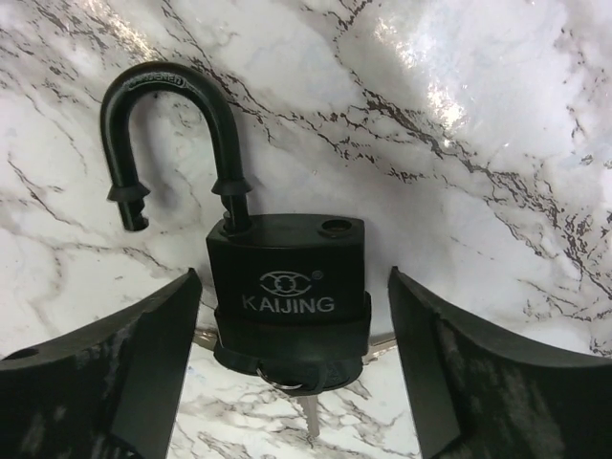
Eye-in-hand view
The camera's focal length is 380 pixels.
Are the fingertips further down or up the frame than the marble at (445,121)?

In the frame, the fingertips appear further down.

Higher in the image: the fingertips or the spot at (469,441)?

The fingertips are higher in the image.

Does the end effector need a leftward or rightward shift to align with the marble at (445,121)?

For the marble at (445,121), it's right.

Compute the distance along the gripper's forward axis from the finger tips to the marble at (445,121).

About 0.9 in, forward only.

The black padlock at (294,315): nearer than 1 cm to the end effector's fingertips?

no

